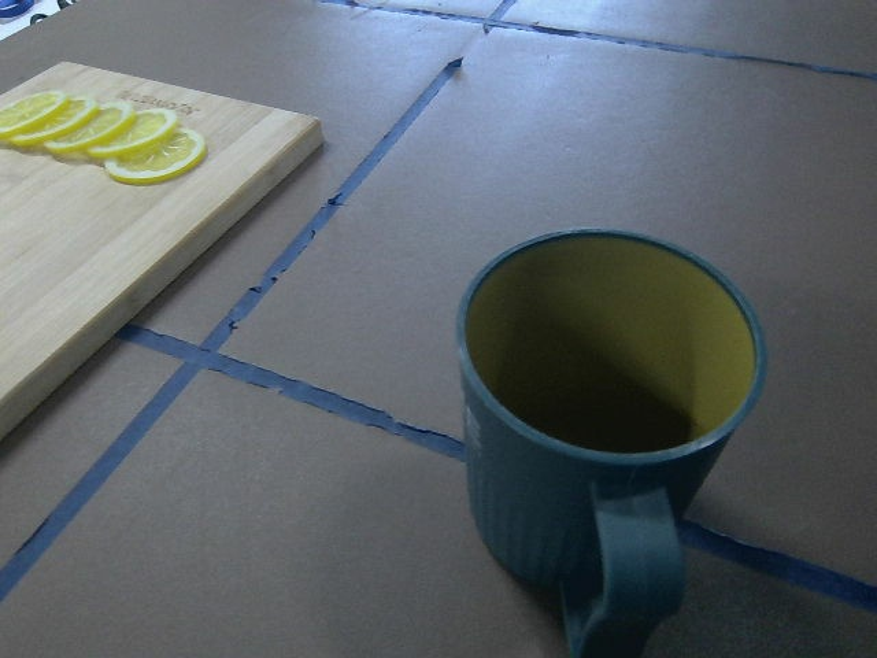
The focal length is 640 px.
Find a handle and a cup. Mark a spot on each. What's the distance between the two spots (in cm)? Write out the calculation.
Handle: at (613, 624), depth ≈ 15.2 cm
Cup: at (613, 350), depth ≈ 22.5 cm
Gap across the image ≈ 6.6 cm
Depth gap = 22.5 - 15.2 = 7.3 cm
Total distance = sqrt(gap across the image^2 + depth gap^2) = sqrt(6.6^2 + 7.3^2) = 9.8 cm
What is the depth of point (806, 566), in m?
0.220
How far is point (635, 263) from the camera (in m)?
0.200
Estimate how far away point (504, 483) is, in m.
0.179
